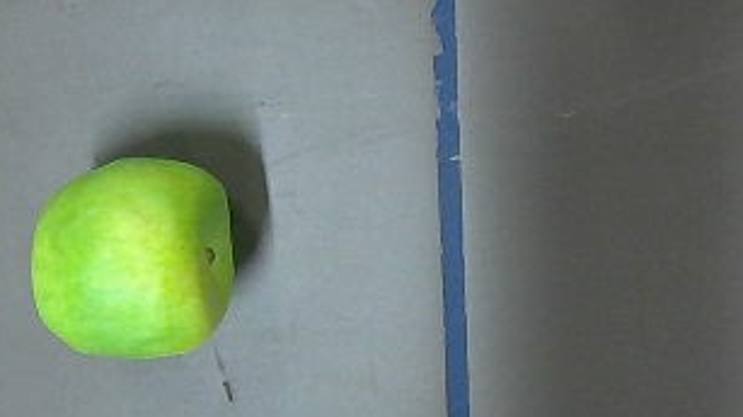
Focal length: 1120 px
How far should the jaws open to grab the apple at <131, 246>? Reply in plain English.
The real width of the apple at <131, 246> is roughly 7.5 centimeters.
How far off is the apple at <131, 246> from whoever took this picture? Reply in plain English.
Measured from the camera, the apple at <131, 246> is 41.2 centimeters away.
